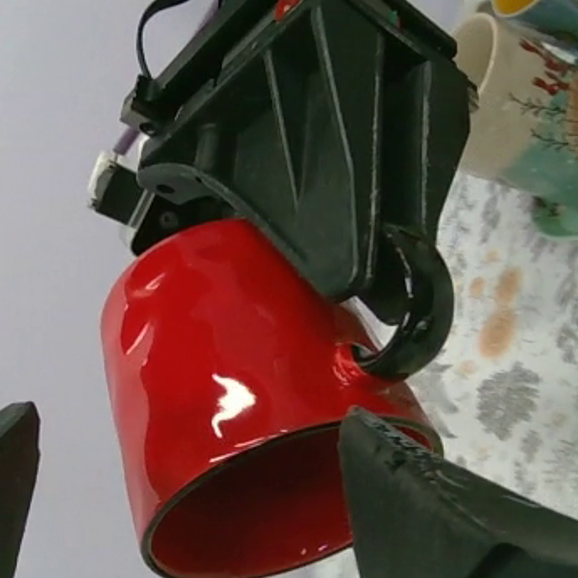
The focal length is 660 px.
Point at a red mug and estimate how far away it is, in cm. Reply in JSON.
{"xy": [234, 375], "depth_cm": 16.5}
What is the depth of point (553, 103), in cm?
39.3
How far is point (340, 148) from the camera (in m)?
0.16
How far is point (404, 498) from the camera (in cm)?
10.0
